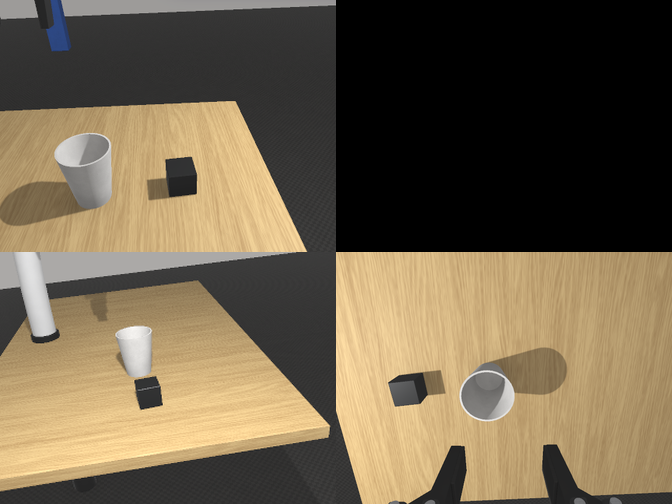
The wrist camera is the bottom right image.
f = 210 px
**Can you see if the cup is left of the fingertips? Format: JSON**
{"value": true}

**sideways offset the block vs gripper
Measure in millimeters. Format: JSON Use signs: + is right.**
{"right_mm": -173}

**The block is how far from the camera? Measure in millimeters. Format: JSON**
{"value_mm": 386}

